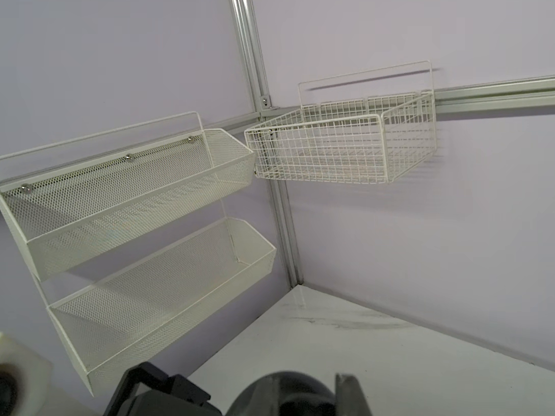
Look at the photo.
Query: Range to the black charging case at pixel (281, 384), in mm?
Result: roughly 92 millimetres
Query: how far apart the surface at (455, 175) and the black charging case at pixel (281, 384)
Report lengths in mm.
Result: roughly 516 millimetres
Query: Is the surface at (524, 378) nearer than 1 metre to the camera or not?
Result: yes
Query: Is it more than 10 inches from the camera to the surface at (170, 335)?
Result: yes
